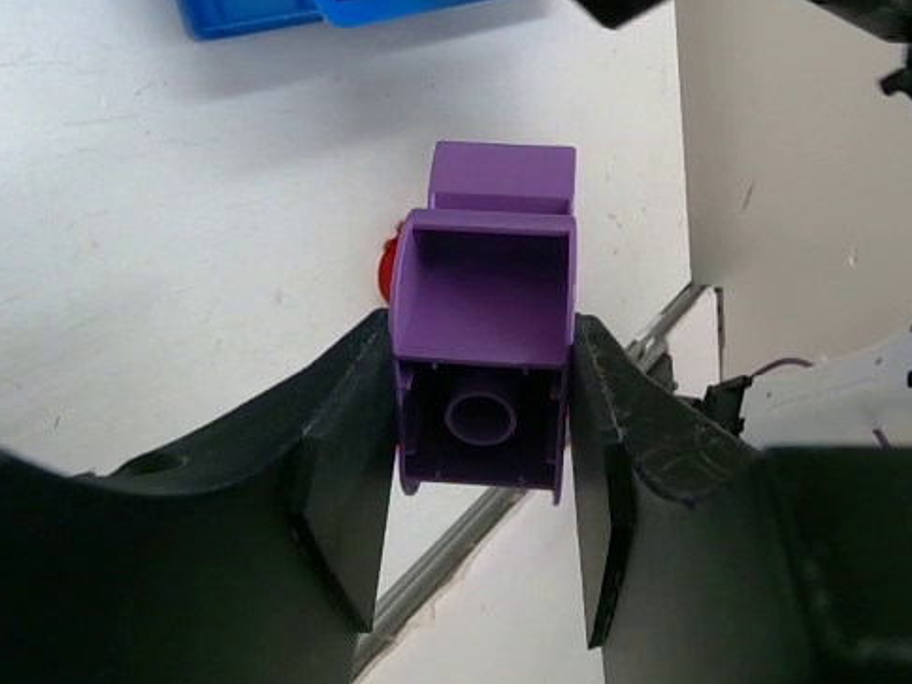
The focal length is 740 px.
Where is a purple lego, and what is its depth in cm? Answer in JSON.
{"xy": [485, 259], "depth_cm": 14.5}
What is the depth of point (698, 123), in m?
0.99
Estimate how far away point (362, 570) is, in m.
0.11
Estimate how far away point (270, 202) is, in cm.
36.2
